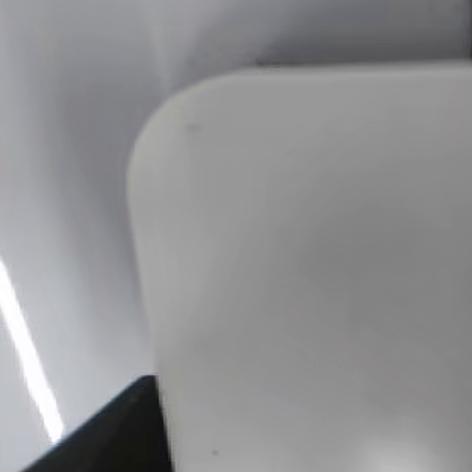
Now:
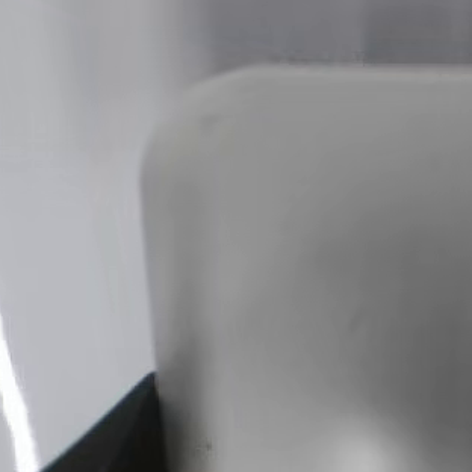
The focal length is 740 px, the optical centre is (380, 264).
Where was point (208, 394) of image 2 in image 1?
moved
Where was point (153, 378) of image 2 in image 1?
on the gripper
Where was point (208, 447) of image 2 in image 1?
moved
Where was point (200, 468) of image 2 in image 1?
moved
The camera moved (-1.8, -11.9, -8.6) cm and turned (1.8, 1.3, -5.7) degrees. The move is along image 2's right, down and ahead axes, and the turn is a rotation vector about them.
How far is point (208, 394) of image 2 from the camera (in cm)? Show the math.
In image 1: it moved, so can't triangulate
Estimated depth ≈ 10.7 cm
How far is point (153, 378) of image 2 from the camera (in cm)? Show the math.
In image 1: it moves with the camera, so can't triangulate
Estimated depth ≈ 11.3 cm
